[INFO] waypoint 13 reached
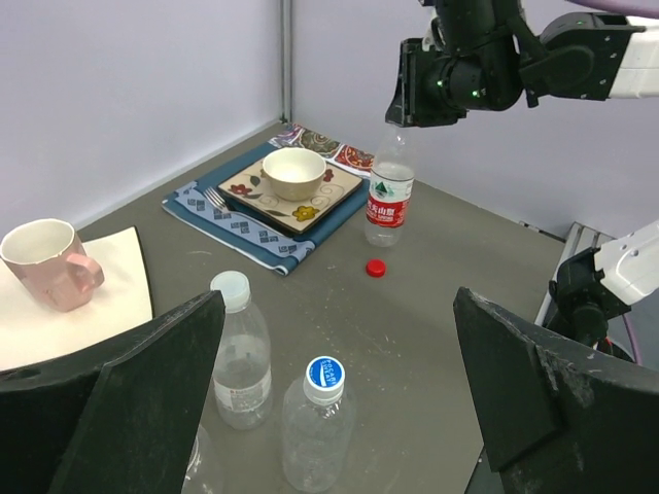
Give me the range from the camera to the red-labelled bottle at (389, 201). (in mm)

621

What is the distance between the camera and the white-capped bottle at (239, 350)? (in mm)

363

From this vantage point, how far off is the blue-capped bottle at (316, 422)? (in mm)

319

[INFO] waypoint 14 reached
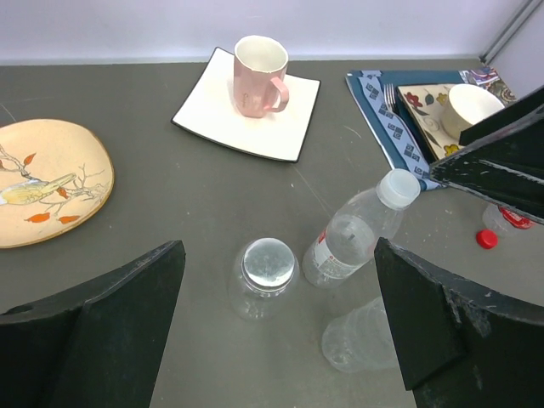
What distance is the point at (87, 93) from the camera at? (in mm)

557

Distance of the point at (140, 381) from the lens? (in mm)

105

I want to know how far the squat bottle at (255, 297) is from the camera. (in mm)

339

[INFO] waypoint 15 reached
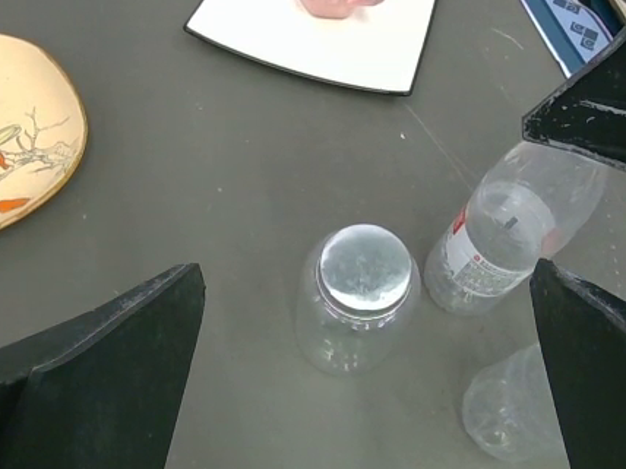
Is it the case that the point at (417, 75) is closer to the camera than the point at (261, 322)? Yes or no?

No

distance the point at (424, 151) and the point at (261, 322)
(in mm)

209

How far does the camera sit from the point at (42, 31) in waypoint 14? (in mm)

559

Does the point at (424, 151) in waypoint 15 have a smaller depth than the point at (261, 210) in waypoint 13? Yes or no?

Yes

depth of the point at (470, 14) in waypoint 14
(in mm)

752

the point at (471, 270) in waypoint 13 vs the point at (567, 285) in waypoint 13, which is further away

point at (471, 270) in waypoint 13

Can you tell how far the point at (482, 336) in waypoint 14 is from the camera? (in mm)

69

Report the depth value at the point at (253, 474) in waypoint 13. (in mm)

437

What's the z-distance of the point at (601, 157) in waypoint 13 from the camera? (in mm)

702

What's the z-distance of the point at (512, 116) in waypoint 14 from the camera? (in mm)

254

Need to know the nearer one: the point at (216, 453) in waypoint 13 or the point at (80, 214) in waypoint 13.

point at (216, 453) in waypoint 13

